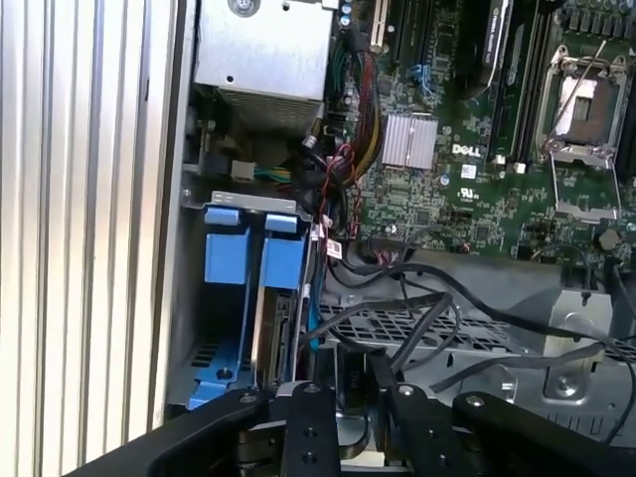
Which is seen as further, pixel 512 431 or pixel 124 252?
pixel 124 252

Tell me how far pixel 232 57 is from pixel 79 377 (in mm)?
326

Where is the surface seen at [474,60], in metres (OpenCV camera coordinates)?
(0.115, -0.134, 0.285)

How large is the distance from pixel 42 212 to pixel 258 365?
0.254 metres

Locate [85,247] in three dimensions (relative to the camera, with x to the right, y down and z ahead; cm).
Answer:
(-20.5, 0.4, 34.5)

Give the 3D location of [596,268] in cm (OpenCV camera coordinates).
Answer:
(26.8, 2.4, 37.3)

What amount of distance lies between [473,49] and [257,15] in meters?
0.181

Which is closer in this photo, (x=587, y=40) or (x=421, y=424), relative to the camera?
(x=421, y=424)

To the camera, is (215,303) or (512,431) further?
(215,303)

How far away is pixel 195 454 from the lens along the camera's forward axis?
92 mm

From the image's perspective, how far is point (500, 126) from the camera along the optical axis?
0.338 m

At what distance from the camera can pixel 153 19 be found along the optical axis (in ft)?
1.084

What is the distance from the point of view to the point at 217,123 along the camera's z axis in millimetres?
223

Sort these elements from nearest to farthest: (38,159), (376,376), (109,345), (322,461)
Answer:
(322,461)
(376,376)
(38,159)
(109,345)

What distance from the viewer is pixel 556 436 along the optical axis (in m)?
0.090

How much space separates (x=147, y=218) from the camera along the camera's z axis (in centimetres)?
34.9

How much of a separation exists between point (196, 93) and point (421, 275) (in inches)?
10.26

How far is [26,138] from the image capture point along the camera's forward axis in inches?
12.94

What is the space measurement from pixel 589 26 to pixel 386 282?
0.286 metres

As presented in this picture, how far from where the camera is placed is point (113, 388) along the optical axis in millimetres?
364

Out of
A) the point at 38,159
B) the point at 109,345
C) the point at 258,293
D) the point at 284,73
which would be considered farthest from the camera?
the point at 109,345

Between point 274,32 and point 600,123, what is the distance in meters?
0.324

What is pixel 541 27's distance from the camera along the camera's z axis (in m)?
0.335
